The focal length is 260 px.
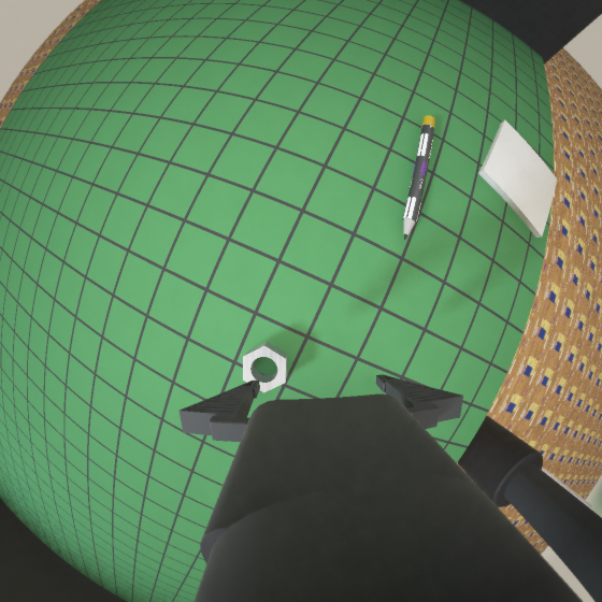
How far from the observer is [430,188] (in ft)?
0.657

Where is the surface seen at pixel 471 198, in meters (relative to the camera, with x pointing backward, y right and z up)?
(-0.200, 0.160, 0.097)

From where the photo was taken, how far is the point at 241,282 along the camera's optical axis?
0.204 meters

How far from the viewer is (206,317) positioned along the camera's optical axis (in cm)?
20.5

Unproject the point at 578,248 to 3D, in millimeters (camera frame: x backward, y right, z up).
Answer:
(-1073, 1919, 360)

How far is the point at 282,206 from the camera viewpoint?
201 mm

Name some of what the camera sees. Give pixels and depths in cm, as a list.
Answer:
- marker (418, 175): 18.9 cm
- tile (519, 177): 19.0 cm
- nut (255, 374): 19.7 cm

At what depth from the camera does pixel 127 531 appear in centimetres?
22.0

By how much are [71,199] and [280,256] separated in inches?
9.86

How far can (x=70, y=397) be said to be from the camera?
0.688 feet

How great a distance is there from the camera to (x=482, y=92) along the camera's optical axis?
193 mm

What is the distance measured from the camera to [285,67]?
194 millimetres

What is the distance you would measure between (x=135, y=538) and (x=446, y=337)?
1.598ft

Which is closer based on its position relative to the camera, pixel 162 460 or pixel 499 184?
pixel 499 184

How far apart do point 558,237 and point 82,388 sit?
83.31 inches

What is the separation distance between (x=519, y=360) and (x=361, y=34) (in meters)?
1.611

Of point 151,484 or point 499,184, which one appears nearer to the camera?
point 499,184
